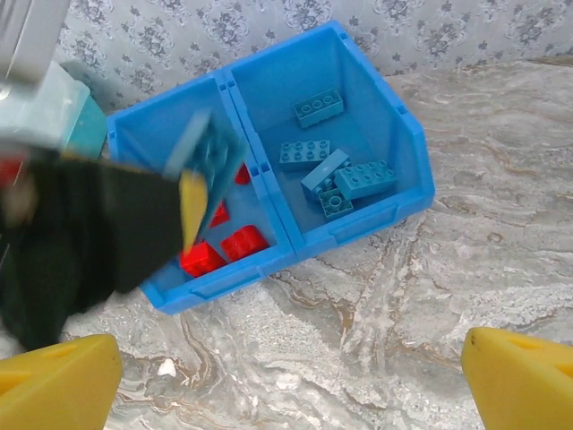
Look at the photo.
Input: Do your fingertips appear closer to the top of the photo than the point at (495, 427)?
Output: yes
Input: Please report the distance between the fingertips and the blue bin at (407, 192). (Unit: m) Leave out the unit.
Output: 0.291
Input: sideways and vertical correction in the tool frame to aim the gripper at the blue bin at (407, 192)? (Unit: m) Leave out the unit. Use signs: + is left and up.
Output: [-0.121, -0.057]
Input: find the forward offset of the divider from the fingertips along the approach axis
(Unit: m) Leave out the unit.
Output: 0.257
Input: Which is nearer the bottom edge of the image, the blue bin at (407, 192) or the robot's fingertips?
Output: the robot's fingertips
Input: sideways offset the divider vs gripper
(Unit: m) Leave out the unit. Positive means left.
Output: +0.031
